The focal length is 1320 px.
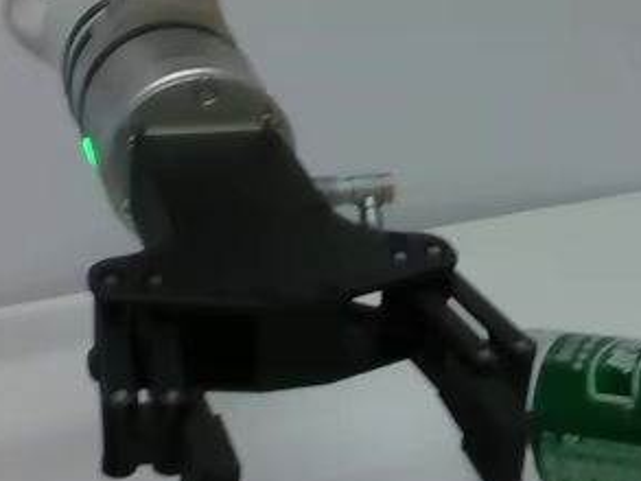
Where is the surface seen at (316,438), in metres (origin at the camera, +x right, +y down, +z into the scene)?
(-0.002, 0.087, 0.586)

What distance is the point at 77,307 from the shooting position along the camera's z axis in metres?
0.820

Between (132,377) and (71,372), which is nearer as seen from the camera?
(132,377)

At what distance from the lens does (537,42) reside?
2.899 feet

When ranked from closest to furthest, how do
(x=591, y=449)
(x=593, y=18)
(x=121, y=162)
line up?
(x=121, y=162)
(x=591, y=449)
(x=593, y=18)

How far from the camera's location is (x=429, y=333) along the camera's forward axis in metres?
0.335

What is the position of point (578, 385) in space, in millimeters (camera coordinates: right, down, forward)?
(92, 52, 468)

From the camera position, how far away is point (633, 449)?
0.454m

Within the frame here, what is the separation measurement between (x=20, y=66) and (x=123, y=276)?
557 millimetres

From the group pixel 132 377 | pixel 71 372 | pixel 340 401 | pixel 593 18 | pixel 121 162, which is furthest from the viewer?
pixel 593 18

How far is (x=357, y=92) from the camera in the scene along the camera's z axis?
880 millimetres

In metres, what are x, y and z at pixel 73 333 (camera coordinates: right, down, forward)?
(-0.140, 0.053, 0.769)

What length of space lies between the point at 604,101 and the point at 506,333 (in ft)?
1.978

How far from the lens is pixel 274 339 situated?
310mm

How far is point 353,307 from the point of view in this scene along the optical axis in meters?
0.325

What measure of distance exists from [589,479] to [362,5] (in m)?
0.466

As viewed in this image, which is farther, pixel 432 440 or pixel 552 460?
pixel 432 440

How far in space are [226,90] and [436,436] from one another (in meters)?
0.231

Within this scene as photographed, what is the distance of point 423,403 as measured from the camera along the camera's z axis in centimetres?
60.5

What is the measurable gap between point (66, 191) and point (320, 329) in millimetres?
576

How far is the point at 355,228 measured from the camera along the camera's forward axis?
0.342 m

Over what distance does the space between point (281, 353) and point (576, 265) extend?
48.4cm

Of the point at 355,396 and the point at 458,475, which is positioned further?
the point at 355,396
